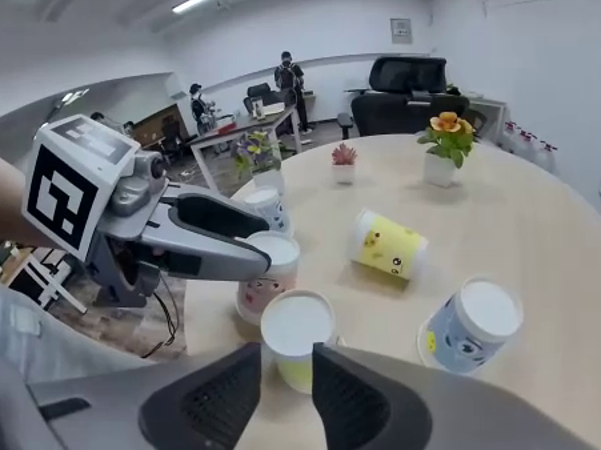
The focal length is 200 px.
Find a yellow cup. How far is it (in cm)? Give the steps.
Position in the image: (383, 245)
Endpoints: (352, 231), (423, 260)
Size in the image = √((423 − 352)² + (260 − 231)²) = 77 px
Physical size ≈ 8.5 cm
Distance = focal length × physical size / size in the image = 200 × 8.5 / 77 = 22.1 cm
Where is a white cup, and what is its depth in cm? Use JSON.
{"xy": [297, 321], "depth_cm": 14.2}
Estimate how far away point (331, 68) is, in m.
3.298
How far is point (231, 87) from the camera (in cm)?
372.3
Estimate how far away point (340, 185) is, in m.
0.442
